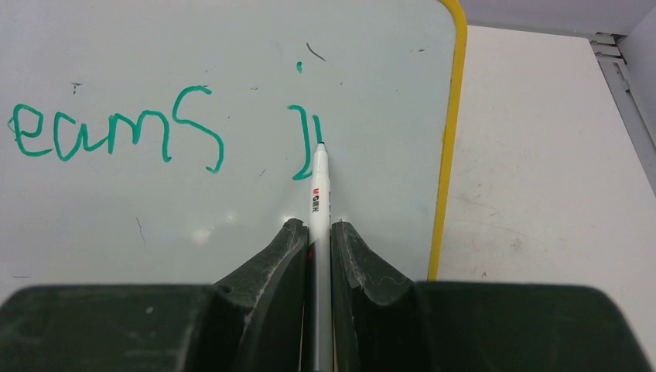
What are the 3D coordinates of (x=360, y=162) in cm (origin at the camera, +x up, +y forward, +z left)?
(1.3, 19.0, -2.0)

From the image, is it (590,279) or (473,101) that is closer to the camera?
(590,279)

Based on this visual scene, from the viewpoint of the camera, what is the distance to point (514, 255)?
0.357 m

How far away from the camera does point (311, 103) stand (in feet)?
0.588

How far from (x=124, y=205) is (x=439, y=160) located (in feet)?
0.628

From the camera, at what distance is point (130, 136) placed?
0.624 ft

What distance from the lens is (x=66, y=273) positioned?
0.226m

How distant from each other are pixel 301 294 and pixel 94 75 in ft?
0.544

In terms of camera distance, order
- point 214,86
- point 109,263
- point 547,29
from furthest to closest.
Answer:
point 547,29 > point 109,263 > point 214,86

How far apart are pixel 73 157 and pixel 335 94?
15.8cm

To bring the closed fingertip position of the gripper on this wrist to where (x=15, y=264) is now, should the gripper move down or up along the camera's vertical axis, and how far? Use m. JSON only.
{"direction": "down", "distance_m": 0.035}

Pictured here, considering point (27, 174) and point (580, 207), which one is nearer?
point (27, 174)

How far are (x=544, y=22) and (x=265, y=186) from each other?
64.7cm

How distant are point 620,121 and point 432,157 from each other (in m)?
0.461

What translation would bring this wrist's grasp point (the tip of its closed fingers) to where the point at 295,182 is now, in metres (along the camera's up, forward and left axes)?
(0.020, 0.047, 0.014)

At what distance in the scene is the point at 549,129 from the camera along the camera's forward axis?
1.472 ft

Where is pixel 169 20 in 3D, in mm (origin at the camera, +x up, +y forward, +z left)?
(83, 167, 79)

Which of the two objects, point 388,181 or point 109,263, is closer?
point 388,181

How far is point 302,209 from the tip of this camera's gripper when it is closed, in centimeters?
5.5

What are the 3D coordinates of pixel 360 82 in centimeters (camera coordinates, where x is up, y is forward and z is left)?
(5.3, 17.4, -1.8)

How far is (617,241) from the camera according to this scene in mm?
369

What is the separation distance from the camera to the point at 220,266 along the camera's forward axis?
220 mm

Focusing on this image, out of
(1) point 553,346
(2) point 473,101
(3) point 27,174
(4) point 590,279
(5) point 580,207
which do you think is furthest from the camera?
(2) point 473,101

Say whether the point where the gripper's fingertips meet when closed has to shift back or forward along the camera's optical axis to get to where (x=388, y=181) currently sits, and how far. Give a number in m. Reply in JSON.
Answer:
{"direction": "forward", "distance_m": 0.045}

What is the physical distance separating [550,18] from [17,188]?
2.491 ft

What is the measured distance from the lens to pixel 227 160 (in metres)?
0.193

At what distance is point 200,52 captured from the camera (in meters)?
0.172
